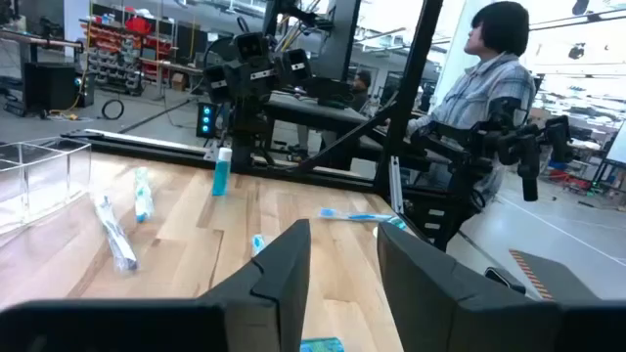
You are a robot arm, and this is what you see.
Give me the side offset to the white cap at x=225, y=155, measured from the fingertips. Best guess: 15.0 centimetres left.
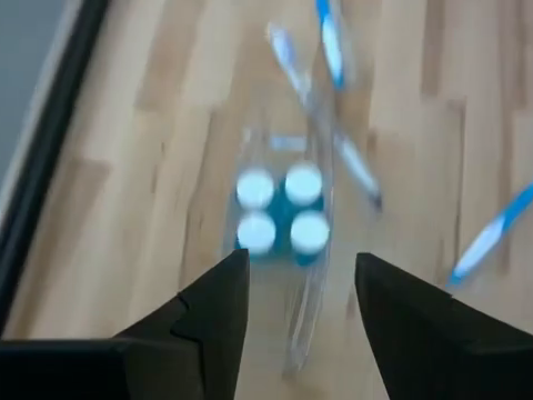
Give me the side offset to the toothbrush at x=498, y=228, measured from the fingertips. Best guess: 18.3 centimetres right.
